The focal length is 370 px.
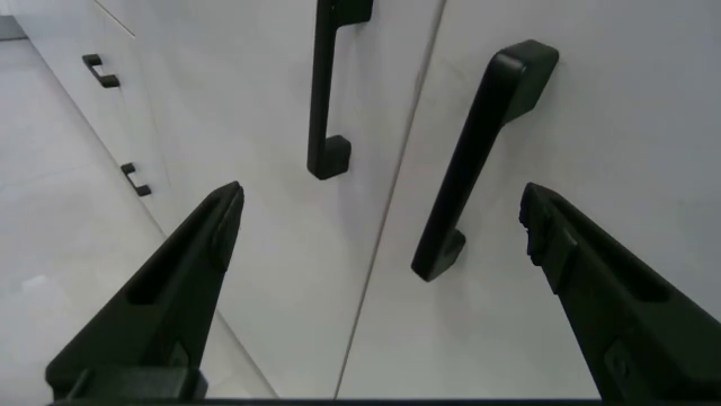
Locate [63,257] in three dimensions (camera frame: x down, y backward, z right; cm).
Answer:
(12.1, -79.9, -63.8)

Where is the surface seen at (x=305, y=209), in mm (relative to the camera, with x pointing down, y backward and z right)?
(5, -241, -33)

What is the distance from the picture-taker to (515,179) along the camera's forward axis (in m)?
0.120

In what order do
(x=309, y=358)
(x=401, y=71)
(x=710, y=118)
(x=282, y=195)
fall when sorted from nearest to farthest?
(x=710, y=118) < (x=401, y=71) < (x=282, y=195) < (x=309, y=358)

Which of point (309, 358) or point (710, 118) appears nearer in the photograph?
point (710, 118)

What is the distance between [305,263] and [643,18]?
23.2 cm

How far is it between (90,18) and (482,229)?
66.7 cm

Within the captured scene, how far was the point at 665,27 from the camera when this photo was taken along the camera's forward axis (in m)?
0.079

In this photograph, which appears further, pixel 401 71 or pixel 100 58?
pixel 100 58

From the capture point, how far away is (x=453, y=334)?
6.75 inches

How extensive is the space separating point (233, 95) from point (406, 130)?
0.161 m

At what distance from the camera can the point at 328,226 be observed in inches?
8.87

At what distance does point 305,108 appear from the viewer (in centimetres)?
19.8

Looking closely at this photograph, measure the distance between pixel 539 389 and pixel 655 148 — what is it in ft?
0.343

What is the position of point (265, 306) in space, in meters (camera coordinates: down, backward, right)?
(0.110, -0.389, -0.097)

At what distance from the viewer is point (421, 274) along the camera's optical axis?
0.138 metres

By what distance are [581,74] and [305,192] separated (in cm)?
16.8

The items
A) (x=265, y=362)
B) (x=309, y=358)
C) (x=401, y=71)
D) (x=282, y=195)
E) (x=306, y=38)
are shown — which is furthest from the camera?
(x=265, y=362)

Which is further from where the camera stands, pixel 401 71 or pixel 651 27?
pixel 401 71

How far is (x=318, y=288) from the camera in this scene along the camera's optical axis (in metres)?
0.269

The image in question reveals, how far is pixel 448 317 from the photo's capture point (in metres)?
0.169

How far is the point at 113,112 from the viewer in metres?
0.671

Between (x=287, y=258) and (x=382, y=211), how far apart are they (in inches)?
5.44
